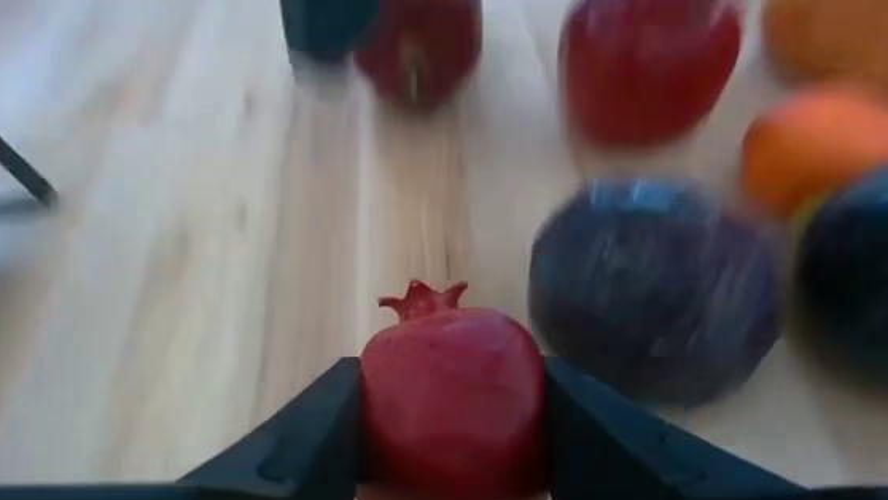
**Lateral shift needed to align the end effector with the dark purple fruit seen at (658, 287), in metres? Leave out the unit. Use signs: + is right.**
0.048

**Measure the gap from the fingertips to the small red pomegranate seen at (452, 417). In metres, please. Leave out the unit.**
0.022

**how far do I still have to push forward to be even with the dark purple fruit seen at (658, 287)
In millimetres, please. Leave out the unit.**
17

